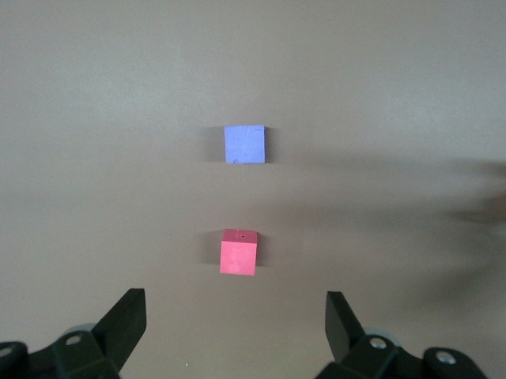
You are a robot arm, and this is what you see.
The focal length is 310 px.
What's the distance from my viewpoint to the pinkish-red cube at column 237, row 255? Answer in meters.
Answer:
~0.520 m
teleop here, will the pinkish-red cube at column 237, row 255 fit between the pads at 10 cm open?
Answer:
Yes
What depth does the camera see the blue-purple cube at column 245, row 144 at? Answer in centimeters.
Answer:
~47.8 cm
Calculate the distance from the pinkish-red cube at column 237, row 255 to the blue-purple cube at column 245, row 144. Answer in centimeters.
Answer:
~18.6 cm
